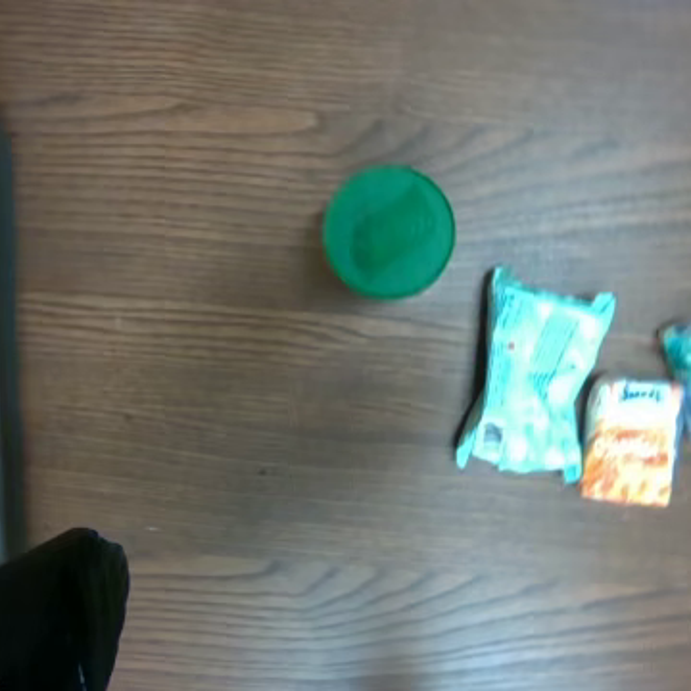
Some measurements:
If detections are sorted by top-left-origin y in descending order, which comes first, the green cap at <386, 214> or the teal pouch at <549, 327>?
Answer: The teal pouch.
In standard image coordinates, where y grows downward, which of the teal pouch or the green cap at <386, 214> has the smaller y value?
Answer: The green cap.
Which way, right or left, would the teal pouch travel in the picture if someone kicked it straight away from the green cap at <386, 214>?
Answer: Right.
